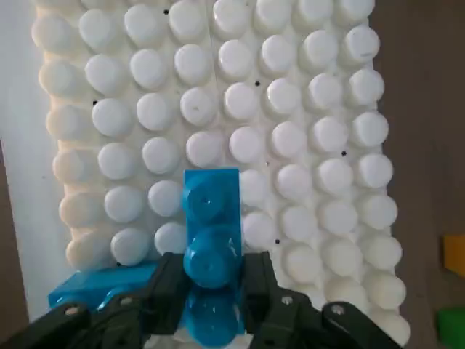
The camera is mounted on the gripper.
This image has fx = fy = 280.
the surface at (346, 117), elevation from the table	1.2 inches
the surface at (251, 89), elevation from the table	1.1 inches
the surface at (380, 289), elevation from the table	1.3 inches
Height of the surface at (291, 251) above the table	1.1 inches
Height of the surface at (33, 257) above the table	0.0 inches
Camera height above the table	9.1 inches
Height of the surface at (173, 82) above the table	0.9 inches
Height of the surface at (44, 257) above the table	0.0 inches
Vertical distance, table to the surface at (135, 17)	0.9 inches
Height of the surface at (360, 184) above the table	1.3 inches
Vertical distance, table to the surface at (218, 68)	1.0 inches
